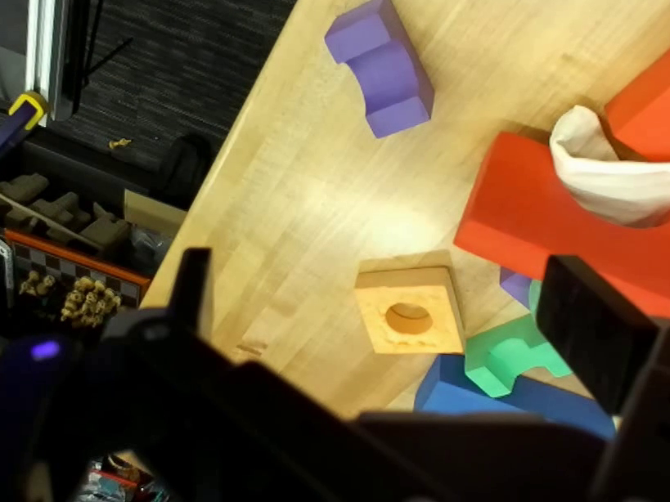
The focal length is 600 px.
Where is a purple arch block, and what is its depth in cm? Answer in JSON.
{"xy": [386, 69], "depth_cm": 38.0}
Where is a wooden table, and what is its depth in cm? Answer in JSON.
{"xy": [302, 200], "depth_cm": 48.9}
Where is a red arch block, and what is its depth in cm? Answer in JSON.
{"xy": [621, 252], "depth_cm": 34.9}
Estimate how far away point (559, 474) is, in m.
0.085
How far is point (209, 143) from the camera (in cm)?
168.9
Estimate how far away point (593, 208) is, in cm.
38.5
